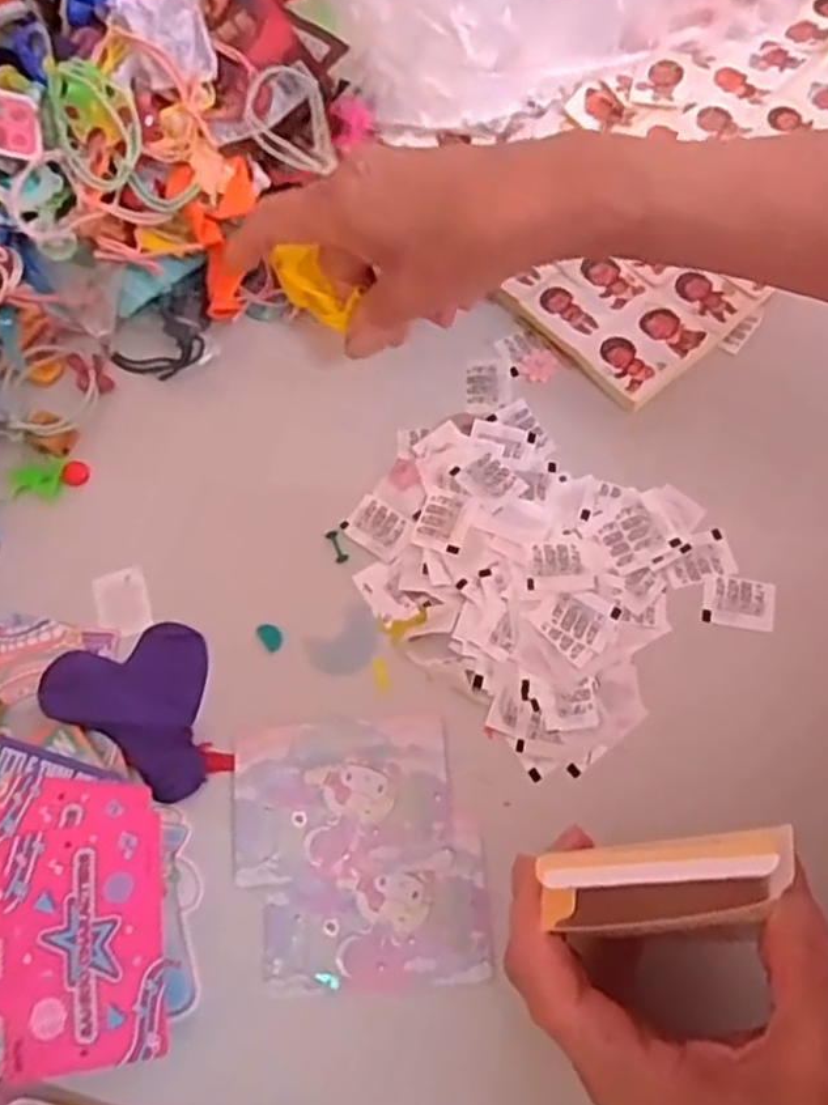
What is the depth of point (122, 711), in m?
0.36
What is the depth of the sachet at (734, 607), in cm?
38.2
